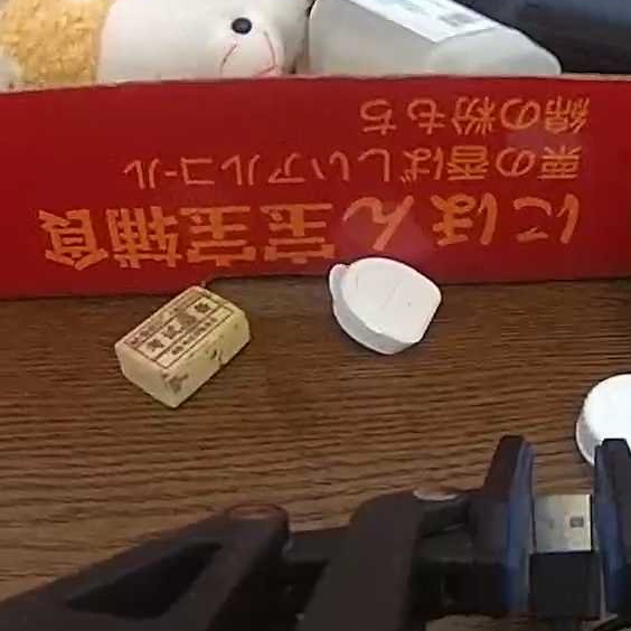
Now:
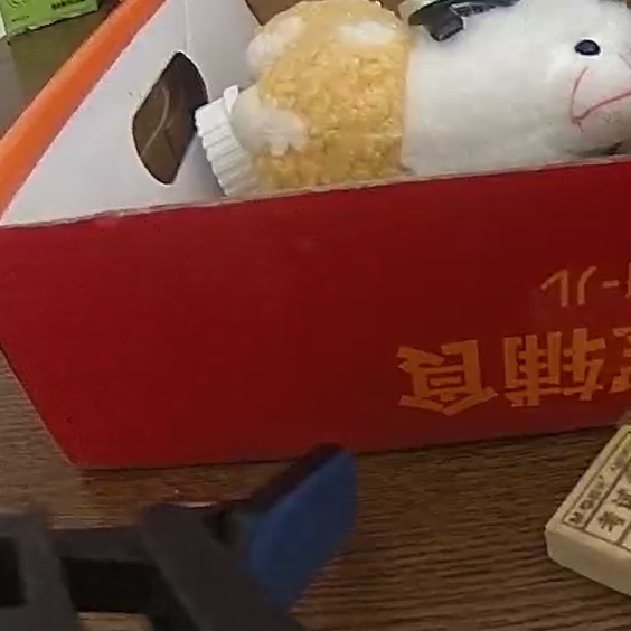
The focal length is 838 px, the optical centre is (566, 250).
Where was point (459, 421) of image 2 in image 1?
[85, 274]
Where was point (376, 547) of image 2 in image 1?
[18, 359]
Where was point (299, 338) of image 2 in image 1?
out of view
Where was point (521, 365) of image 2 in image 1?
[121, 232]
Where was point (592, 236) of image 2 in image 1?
[152, 136]
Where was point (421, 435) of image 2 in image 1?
[62, 284]
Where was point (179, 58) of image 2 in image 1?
out of view
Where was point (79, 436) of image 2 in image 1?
out of view
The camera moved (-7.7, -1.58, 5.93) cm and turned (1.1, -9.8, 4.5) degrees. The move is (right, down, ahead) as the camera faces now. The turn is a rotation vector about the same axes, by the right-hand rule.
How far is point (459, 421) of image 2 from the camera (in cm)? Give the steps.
Same point in image 1: (85, 274)
Lens distortion: too large to triangulate
Estimated depth ~ 17.5 cm
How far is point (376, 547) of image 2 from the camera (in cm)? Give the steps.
Same point in image 1: (18, 359)
Lens distortion: too large to triangulate
Estimated depth ~ 16.1 cm
